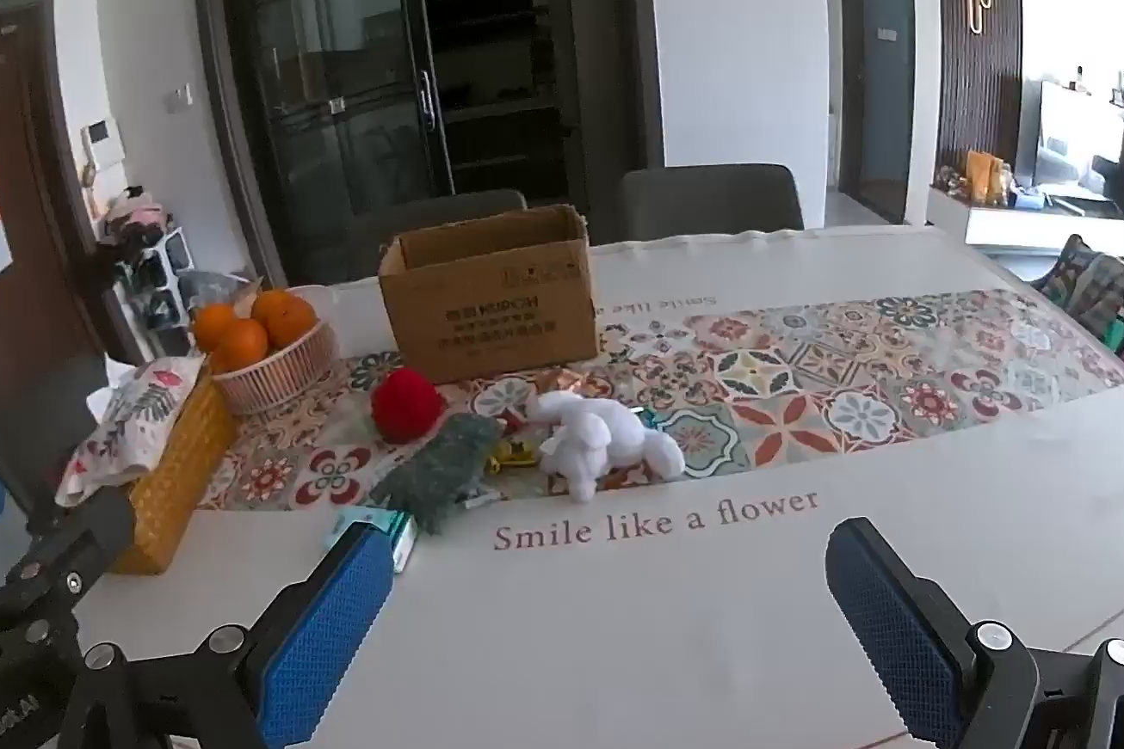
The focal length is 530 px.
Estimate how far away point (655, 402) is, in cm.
55.9
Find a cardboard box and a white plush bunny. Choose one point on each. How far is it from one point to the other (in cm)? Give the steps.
Cardboard box: pixel (492, 294), depth ≈ 56.3 cm
White plush bunny: pixel (597, 438), depth ≈ 43.5 cm
Offset in the image plane ≈ 18.1 cm
Depth offset = 56.3 − 43.5 = 12.8 cm
Distance = √(offset in the image plane² + depth offset²) = √(18.1² + 12.8²) = 22.2 cm
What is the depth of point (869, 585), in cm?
8.6
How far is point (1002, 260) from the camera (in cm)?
229.6
